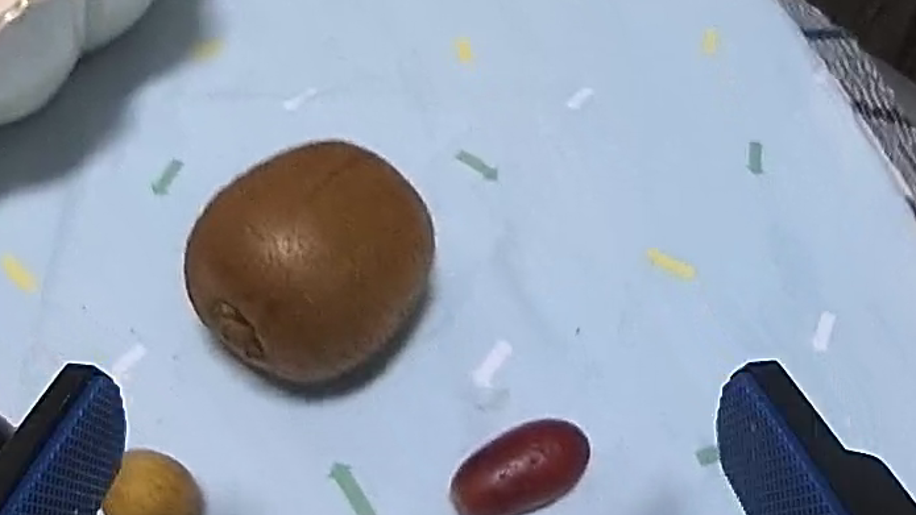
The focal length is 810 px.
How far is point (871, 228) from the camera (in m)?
0.228
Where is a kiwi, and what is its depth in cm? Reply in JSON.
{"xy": [310, 281], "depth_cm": 17.2}
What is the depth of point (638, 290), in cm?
21.8
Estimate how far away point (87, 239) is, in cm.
22.8
